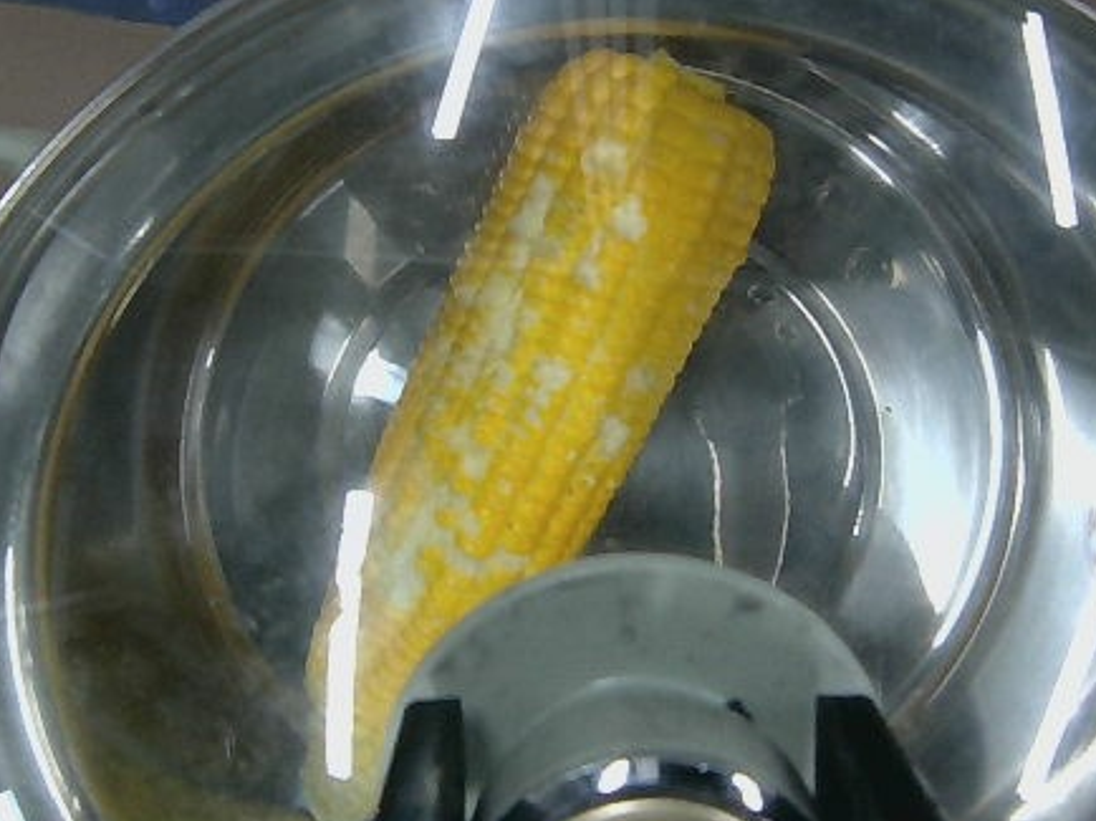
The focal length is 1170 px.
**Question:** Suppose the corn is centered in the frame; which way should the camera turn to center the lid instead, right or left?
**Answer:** Right.

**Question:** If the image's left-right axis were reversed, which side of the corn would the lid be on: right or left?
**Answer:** Left.

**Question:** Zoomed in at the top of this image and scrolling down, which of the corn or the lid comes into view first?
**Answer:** The corn.

